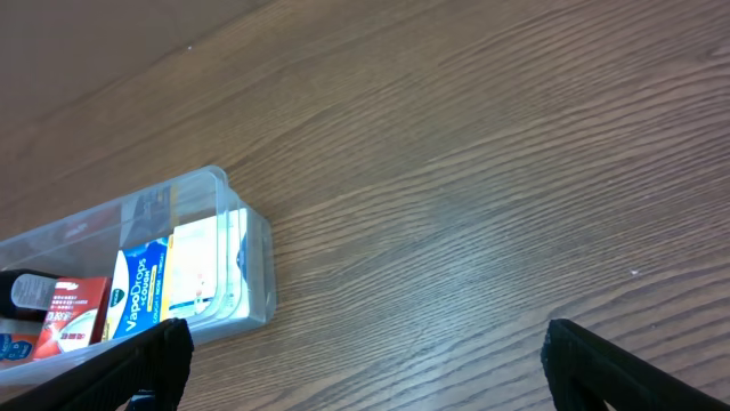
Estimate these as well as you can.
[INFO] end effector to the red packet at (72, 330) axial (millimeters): 212
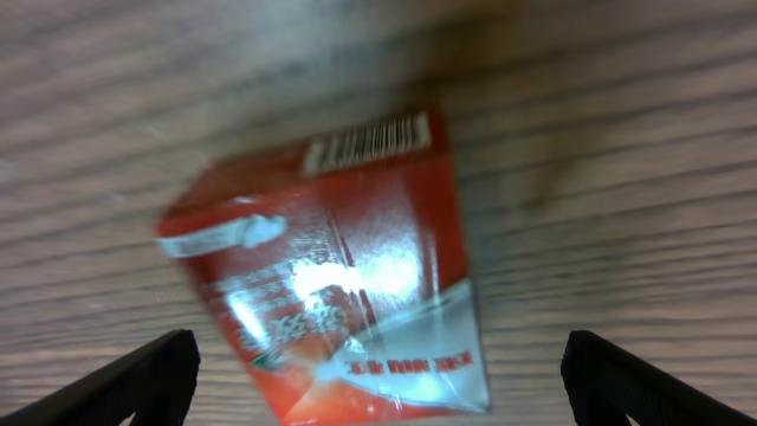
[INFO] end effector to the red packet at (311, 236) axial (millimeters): 6
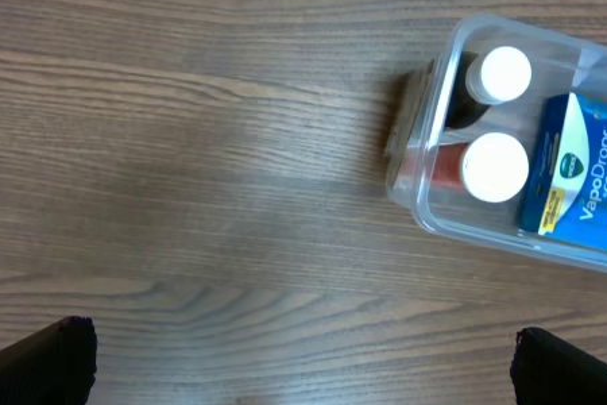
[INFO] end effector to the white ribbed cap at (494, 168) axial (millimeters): 126
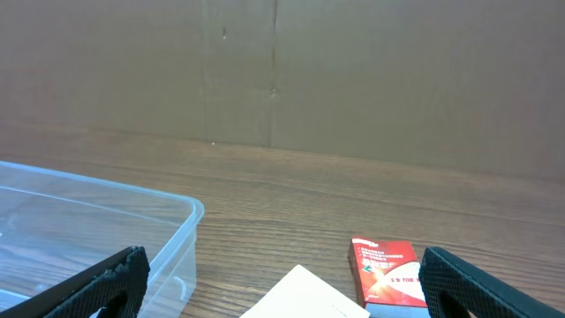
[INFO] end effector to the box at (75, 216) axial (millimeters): 204
